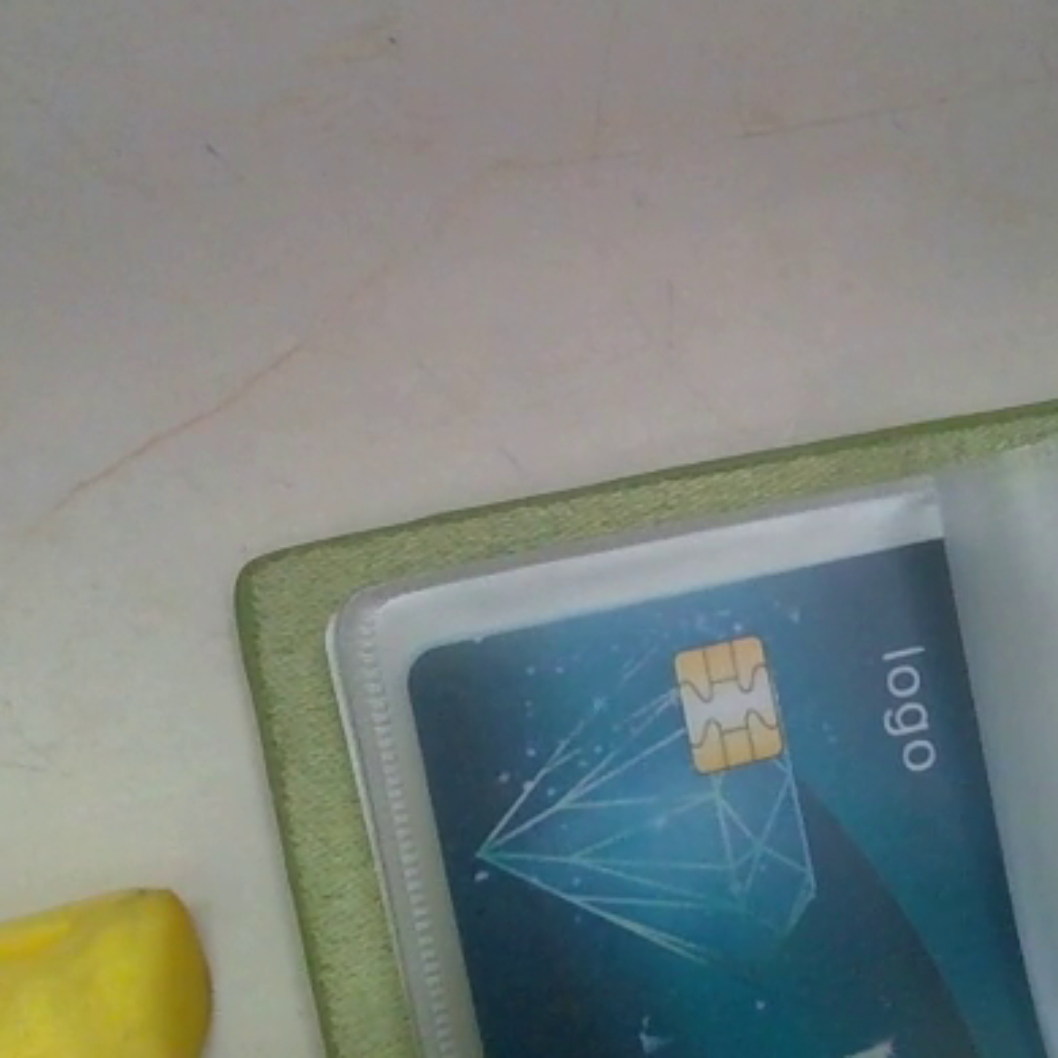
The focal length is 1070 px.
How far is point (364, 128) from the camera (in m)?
0.101
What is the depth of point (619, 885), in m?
0.093
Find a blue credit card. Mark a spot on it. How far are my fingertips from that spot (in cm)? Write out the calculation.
Where the fingertips would meet: at (643, 938), depth ~ 9.4 cm
Blue credit card: at (712, 801), depth ~ 9.5 cm
Forward = object depth - fingertip depth = 9.5 - 9.4 = 0.1 cm
Right of the fingertips ~ 0.6 cm
Down from the fingertips ~ -1.2 cm
Total distance = sqrt(forward**2 + right**2 + down**2) = sqrt(0.1**2 + 0.6**2 + (-1.2)**2) = 1.3 cm
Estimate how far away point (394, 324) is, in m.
0.101
